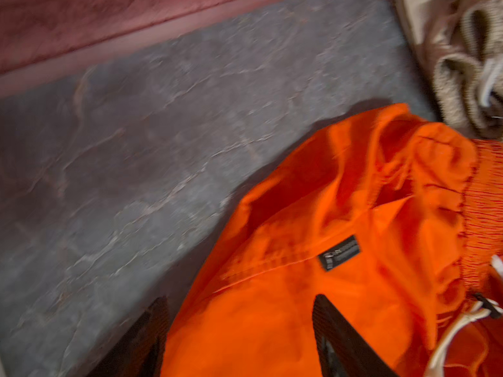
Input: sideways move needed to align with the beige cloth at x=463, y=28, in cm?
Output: right 26.3
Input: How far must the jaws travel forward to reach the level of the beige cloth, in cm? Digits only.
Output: 23.7
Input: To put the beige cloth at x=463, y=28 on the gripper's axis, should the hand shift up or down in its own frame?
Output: up
